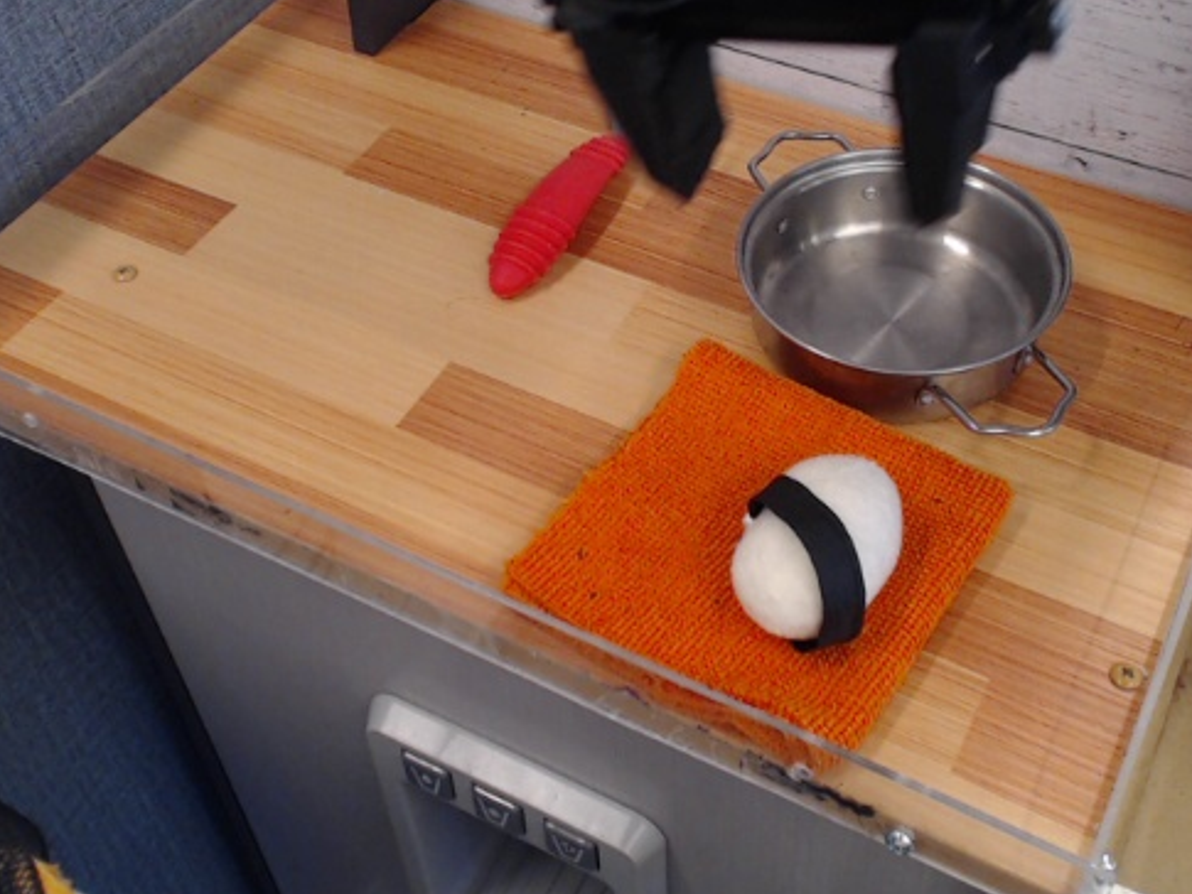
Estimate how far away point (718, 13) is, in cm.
28.5
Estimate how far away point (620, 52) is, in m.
0.29
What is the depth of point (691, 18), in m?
0.29
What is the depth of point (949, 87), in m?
0.27
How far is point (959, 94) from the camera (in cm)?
26.8
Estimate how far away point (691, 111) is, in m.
0.31
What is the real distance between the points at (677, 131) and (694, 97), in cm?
1.1
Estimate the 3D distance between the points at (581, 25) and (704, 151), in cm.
4.8
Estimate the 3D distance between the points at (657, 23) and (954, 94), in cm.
6.1
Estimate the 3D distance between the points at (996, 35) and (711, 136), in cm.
8.1
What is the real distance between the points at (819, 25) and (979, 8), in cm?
3.3
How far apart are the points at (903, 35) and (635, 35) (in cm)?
5.0
